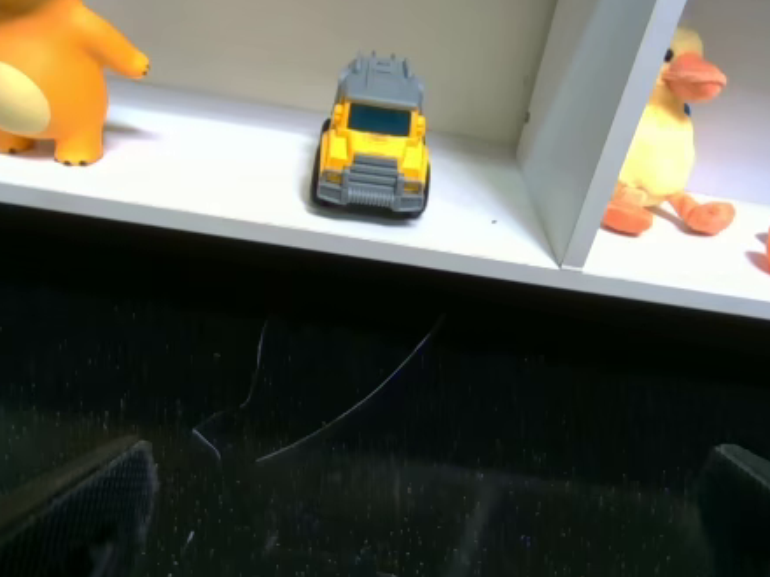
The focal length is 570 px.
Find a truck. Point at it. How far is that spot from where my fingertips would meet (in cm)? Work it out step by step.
Where the fingertips would meet: pixel (395, 515), depth ≈ 9.7 cm
Truck: pixel (375, 135), depth ≈ 30.8 cm
Ahead = object depth − fingertip depth = 30.8 − 9.7 = 21.1 cm
Right of the fingertips ≈ -1.1 cm
Down from the fingertips ≈ -12.9 cm
Straight-line distance = √(ahead² + right² + down²) = √(21.1² + (-1.1)² + (-12.9)²) = 24.8 cm
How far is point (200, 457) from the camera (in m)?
0.28
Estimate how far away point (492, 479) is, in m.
0.29
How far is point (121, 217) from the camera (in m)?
0.29
